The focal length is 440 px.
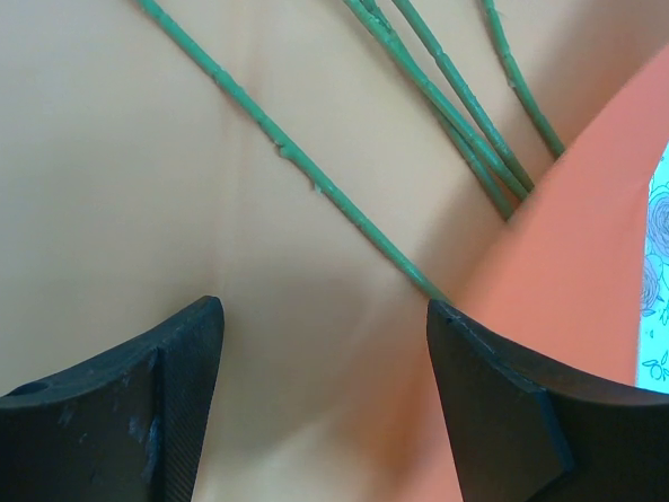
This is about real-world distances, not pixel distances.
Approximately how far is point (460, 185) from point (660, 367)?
5.63 inches

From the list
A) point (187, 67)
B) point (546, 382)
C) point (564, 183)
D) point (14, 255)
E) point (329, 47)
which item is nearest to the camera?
point (546, 382)

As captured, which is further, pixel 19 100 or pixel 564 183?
pixel 564 183

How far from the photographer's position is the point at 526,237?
0.196 m

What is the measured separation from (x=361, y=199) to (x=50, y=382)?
0.125m

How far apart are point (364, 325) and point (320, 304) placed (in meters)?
0.020

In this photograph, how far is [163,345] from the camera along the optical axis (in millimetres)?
98

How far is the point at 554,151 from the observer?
21.3 cm

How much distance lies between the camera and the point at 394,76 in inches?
7.38

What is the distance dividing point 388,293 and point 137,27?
134 mm

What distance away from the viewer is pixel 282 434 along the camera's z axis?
15.6cm

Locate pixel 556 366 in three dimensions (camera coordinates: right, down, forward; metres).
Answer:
(0.044, 0.023, 0.089)

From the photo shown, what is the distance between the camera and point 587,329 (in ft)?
0.683

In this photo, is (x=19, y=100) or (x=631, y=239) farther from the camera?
(x=631, y=239)

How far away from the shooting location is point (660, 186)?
0.784 ft

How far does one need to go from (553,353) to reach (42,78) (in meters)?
0.227

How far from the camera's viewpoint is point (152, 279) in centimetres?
14.6

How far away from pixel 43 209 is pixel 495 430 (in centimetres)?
14.2

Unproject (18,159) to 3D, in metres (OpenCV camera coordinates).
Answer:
(-0.100, -0.029, 0.135)

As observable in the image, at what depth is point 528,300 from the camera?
0.644 feet

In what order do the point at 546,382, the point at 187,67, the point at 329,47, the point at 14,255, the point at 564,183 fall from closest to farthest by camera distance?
the point at 546,382 < the point at 14,255 < the point at 187,67 < the point at 329,47 < the point at 564,183

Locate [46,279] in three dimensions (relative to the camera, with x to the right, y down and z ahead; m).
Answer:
(-0.091, 0.009, 0.135)
